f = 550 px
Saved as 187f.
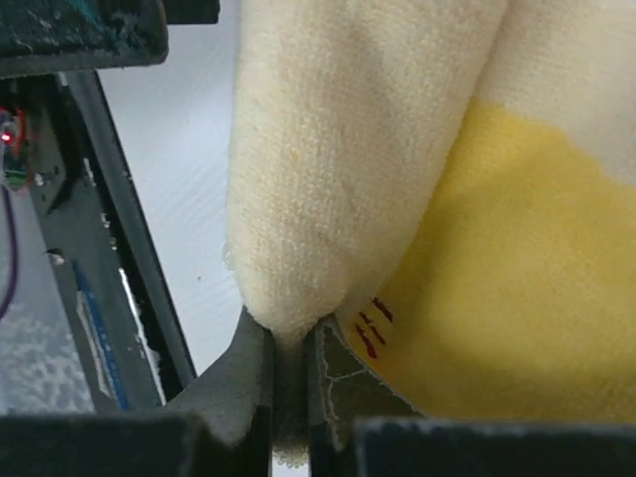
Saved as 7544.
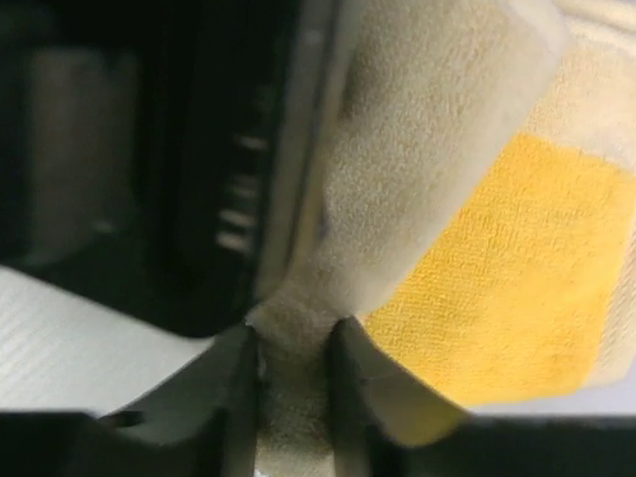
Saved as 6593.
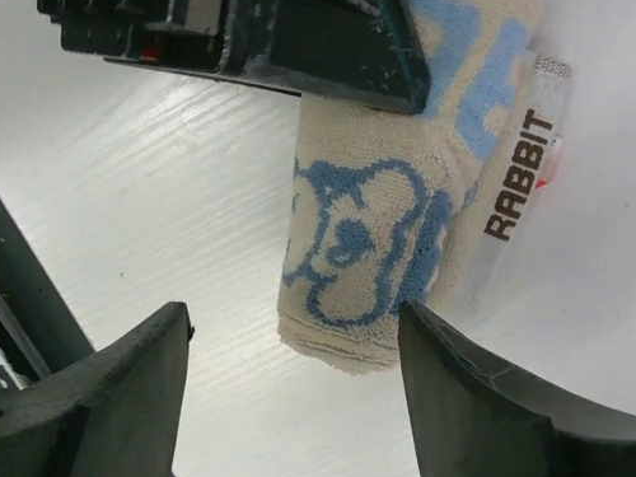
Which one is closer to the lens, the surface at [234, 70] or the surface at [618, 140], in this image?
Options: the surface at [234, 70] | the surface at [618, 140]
the surface at [234, 70]
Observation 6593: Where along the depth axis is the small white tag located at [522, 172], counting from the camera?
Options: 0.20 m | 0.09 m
0.20 m
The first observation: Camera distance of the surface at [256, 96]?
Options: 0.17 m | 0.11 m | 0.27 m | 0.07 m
0.11 m
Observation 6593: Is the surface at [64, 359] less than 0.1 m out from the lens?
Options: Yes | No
No
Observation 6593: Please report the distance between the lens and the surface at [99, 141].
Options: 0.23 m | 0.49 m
0.23 m
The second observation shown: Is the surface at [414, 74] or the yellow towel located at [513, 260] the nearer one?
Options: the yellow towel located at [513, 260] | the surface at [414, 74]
the surface at [414, 74]
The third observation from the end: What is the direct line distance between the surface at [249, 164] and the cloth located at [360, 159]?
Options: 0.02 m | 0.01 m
0.02 m
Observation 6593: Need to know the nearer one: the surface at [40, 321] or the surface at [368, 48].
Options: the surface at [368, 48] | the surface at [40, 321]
the surface at [368, 48]
